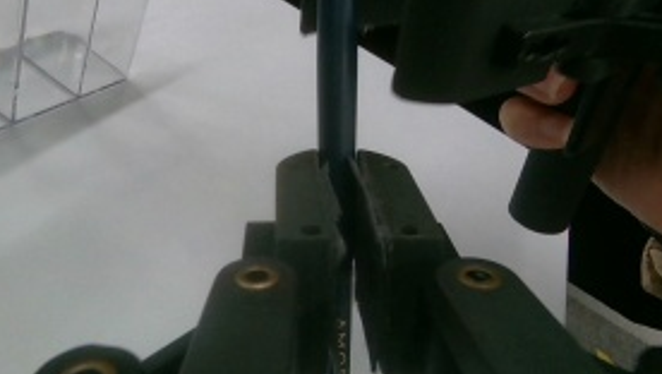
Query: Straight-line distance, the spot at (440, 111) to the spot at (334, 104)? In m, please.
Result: 0.39m.
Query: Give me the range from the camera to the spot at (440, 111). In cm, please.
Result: 47cm.
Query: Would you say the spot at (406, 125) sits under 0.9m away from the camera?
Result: Yes.
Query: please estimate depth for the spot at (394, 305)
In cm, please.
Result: 7cm.
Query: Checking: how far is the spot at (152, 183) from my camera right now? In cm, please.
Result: 25cm.
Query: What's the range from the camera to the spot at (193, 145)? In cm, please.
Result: 29cm.
